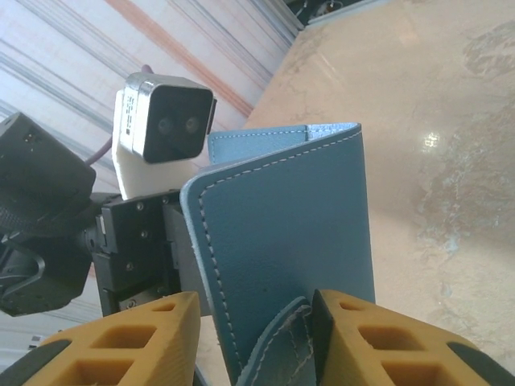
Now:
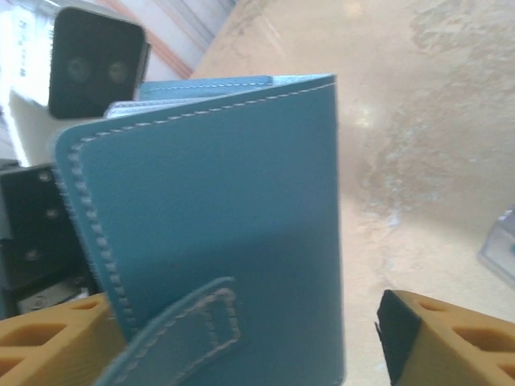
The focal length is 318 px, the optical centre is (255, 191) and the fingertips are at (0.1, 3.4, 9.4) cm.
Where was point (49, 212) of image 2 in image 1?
[142, 234]
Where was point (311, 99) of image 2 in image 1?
[344, 147]
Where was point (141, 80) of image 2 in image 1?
[208, 129]
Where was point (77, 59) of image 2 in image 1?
[164, 119]
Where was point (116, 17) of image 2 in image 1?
[192, 86]
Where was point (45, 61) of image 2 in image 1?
[143, 123]
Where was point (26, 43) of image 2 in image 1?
[131, 111]
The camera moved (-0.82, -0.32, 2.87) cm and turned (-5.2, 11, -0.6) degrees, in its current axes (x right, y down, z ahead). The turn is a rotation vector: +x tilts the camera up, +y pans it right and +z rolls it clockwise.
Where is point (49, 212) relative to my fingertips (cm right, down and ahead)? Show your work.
In image 1: (142, 234)
Lens distortion: too large to triangulate
Depth ≈ 12.4 cm
Right of the camera = (x - centre x) × depth / focal length = (49 - 255) × 12.4 / 318 = -8.0 cm
Down from the camera = (y - centre y) × depth / focal length = (212 - 191) × 12.4 / 318 = 0.8 cm
From the fingertips = (right, down, depth) - fingertips = (-8.0, 0.8, 12.4) - (0.1, 3.4, 9.4) = (-8.1, -2.6, 3.0) cm
Between the fingers? no
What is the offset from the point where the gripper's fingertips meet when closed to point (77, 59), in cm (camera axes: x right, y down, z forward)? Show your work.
In image 1: (164, 119)
Lens distortion: small, but the point shifts too little to triangulate reliably
Depth ≈ 11.4 cm
Right of the camera = (x - centre x) × depth / focal length = (77 - 255) × 11.4 / 318 = -6.4 cm
Down from the camera = (y - centre y) × depth / focal length = (59 - 191) × 11.4 / 318 = -4.7 cm
From the fingertips = (right, down, depth) - fingertips = (-6.4, -4.7, 11.4) - (0.1, 3.4, 9.4) = (-6.5, -8.1, 2.0) cm
Between the fingers? no
